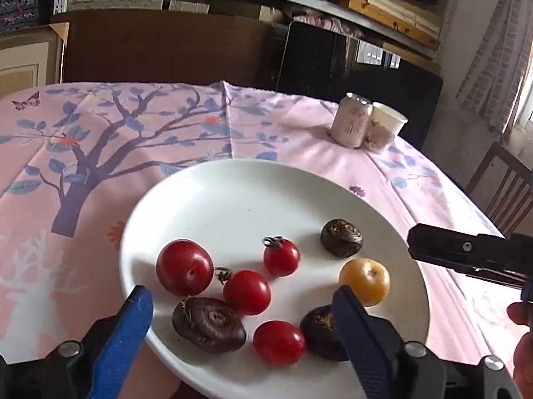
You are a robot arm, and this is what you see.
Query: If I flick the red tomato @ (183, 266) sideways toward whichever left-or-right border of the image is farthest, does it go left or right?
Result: right
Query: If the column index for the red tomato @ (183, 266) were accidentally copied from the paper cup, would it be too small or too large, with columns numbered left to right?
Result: too large
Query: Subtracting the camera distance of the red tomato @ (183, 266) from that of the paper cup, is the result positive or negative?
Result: positive
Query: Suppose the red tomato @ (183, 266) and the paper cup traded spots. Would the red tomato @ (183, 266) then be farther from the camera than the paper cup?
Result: yes
